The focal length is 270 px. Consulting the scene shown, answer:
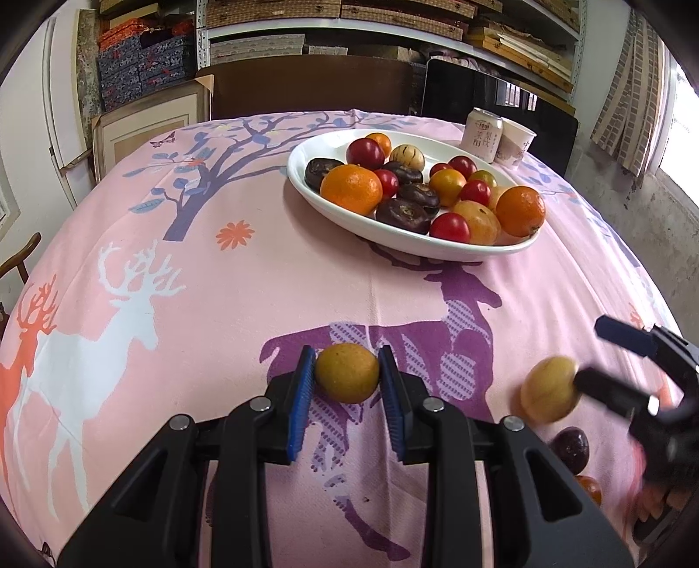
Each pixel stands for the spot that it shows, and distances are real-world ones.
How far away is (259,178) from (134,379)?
0.227 metres

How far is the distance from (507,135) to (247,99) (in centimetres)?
96.0

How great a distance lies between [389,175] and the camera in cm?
22.1

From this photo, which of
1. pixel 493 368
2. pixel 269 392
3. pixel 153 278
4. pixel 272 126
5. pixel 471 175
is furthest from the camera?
pixel 272 126

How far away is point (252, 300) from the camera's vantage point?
0.162 metres

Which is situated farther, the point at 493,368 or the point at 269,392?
the point at 493,368

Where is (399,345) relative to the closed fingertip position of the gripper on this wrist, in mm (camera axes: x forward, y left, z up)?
(20, -31, 2)

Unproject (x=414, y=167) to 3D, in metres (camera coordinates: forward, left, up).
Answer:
(0.261, -0.074, 0.129)

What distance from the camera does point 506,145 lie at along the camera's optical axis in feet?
1.172

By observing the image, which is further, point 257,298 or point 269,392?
point 257,298

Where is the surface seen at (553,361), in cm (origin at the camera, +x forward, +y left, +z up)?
(11.1, -11.4, -4.1)

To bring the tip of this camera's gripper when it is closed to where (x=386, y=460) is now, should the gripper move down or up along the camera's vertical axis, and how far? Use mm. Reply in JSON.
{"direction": "down", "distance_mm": 47}

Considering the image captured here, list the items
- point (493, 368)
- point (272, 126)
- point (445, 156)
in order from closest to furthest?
1. point (493, 368)
2. point (445, 156)
3. point (272, 126)

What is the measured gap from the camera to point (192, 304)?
15.6cm

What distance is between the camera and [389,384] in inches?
3.64

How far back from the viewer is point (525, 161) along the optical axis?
41.6cm

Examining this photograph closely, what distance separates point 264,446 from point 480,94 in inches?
114.39

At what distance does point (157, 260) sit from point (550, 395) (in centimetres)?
28.0

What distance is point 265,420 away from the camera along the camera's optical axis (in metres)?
0.074

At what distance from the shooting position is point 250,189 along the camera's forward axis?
0.247 metres

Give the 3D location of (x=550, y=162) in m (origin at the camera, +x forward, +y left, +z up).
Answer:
(1.030, -1.123, 0.685)

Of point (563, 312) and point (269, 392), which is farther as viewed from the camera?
point (563, 312)

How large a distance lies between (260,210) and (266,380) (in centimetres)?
15.3

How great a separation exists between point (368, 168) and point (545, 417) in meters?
0.252

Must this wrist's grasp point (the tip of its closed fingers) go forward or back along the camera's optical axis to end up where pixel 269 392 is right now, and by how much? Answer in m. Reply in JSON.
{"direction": "back", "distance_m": 0.041}

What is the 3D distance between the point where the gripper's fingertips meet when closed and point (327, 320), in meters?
0.033

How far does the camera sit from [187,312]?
5.96 inches
